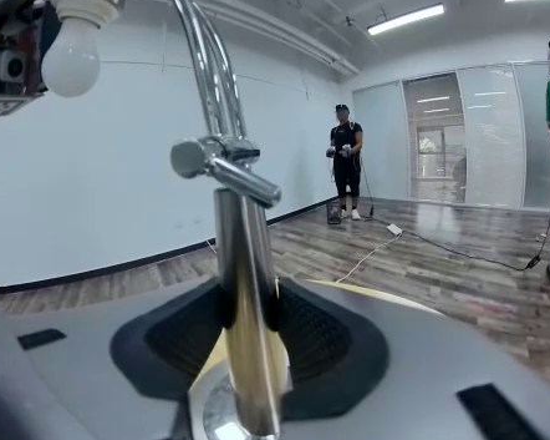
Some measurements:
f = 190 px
Need the closer of the point at (289, 71) and the point at (169, 200) to the camera.
=> It's the point at (169, 200).
What is the Euclidean distance between the point at (177, 181) and the spot located at (247, 298)?
=> 7.0 feet
The spot located at (247, 298) is less than 0.2 feet from camera, true?
=> No
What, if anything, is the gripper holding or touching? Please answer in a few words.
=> Apparently nothing; no gripper fingers are clearly visible.
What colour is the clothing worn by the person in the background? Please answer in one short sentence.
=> The person's clothing is black.
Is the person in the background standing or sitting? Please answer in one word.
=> Standing
